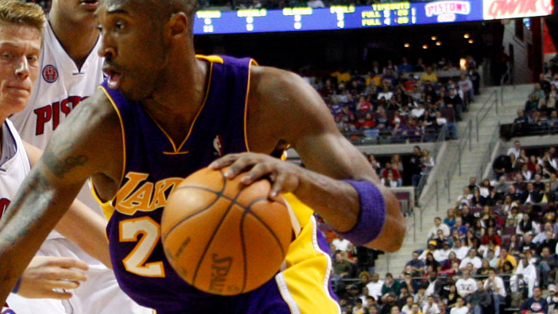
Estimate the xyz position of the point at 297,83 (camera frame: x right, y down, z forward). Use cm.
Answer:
(5, -20, 286)

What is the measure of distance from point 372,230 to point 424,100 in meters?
24.9

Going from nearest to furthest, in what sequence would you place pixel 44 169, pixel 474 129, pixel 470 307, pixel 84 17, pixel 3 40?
pixel 44 169 → pixel 3 40 → pixel 84 17 → pixel 470 307 → pixel 474 129

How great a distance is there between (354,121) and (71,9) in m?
22.5

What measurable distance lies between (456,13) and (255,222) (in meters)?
25.5

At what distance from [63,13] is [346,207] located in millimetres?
2542

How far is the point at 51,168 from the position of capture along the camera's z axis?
2745mm

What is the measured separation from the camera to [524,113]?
2508 centimetres

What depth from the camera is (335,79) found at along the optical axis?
29.9m

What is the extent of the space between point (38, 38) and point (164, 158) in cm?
115

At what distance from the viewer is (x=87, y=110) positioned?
2.85 m

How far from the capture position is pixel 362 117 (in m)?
26.9

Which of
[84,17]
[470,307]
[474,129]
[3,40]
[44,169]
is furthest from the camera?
[474,129]

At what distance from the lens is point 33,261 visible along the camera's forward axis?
2.95m

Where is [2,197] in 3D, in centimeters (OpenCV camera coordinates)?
(-102, 15, 374)

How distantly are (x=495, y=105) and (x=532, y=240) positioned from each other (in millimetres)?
9749

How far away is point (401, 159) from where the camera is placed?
80.7 feet

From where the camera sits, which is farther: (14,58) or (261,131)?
(14,58)

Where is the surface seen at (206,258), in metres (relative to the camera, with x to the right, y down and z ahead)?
(-0.17, 0.24, 2.43)

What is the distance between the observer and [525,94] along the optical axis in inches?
1089

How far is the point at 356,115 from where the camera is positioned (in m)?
27.1

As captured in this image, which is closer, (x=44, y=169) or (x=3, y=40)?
(x=44, y=169)

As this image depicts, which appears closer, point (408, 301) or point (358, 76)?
point (408, 301)
